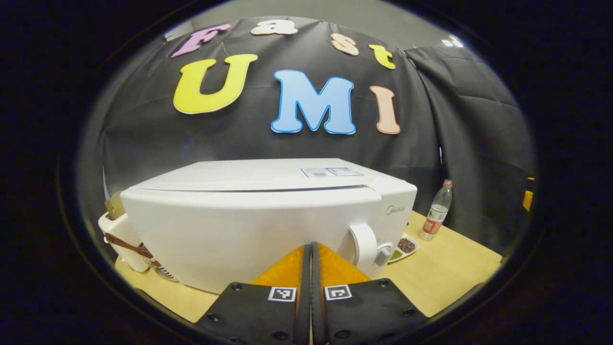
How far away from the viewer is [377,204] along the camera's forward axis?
0.487ft

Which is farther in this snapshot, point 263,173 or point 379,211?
point 263,173

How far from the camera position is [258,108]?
1.626 feet

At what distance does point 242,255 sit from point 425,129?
3.610ft

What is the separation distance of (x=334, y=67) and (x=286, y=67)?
0.24 metres

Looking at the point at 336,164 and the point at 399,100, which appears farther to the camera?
the point at 399,100

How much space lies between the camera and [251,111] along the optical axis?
49.1cm

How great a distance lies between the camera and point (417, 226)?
1.483 feet

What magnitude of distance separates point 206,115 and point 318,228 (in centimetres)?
56.1

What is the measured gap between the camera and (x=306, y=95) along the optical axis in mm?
531

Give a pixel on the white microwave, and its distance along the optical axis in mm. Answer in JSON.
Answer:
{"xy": [249, 215], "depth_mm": 125}

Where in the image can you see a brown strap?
[130,245]

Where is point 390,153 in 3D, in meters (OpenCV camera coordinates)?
(0.421, -0.131, 0.677)

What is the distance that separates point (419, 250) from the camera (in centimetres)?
32.4

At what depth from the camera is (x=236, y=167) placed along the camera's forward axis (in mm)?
272

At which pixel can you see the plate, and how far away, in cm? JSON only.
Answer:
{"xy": [405, 246], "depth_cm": 34.7}

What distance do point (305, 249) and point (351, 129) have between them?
597 millimetres

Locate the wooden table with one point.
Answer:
[455,268]

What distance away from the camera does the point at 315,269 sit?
0.295 ft

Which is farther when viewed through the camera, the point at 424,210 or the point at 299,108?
the point at 424,210

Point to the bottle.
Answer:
[436,211]

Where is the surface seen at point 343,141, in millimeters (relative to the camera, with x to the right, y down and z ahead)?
(154, -165, 605)
